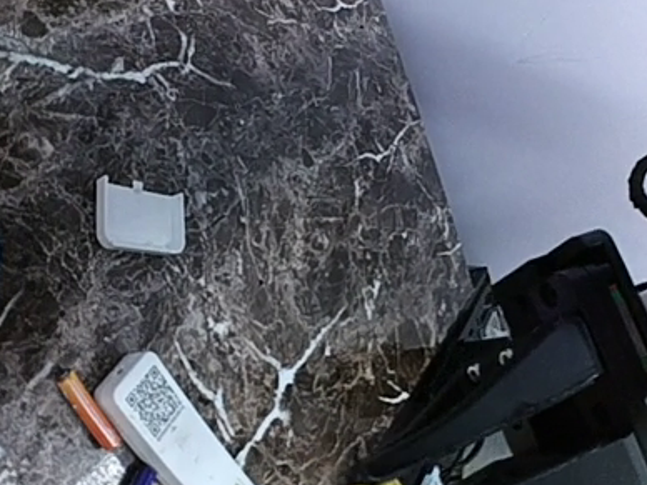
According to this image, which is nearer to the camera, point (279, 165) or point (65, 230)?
point (65, 230)

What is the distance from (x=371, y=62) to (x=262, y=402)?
40.0cm

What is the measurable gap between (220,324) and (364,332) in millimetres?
173

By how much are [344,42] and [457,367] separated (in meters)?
0.374

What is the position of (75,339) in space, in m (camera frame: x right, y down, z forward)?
(-0.119, 0.043, 0.255)

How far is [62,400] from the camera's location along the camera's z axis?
0.788ft

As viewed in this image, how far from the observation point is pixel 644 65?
0.614 metres

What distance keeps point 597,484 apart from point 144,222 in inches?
9.79

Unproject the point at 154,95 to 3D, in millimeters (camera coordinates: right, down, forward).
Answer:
(-103, -89, 330)

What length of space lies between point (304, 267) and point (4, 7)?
0.274 m

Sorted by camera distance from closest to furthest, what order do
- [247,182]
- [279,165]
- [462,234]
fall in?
[247,182]
[279,165]
[462,234]

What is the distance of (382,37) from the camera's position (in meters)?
0.650

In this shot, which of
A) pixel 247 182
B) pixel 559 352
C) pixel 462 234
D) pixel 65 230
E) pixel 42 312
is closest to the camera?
pixel 559 352

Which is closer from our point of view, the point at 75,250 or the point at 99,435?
the point at 99,435

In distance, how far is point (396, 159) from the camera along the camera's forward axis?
61.1 cm

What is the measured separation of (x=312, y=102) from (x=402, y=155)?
0.176 metres

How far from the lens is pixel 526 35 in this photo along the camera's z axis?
67.5cm

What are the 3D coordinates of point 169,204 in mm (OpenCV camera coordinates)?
(-87, -22, 316)

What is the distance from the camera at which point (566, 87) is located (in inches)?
26.44

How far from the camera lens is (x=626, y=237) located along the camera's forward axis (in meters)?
0.690

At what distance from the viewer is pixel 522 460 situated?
14.5cm

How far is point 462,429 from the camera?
144 mm

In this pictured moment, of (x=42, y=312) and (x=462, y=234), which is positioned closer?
(x=42, y=312)
